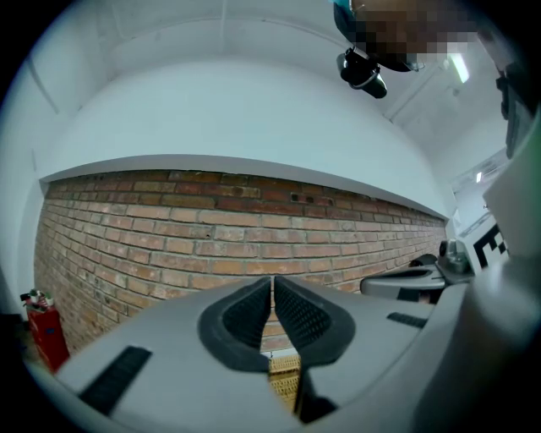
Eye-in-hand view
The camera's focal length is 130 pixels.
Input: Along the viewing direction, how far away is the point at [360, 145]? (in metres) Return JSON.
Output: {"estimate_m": 0.575}
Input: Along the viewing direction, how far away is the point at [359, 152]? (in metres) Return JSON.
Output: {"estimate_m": 0.549}
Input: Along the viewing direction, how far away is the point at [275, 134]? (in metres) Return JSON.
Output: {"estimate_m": 0.443}
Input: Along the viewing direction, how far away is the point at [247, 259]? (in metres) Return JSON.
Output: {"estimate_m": 0.433}
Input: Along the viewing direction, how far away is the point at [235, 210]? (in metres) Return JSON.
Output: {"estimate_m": 0.472}
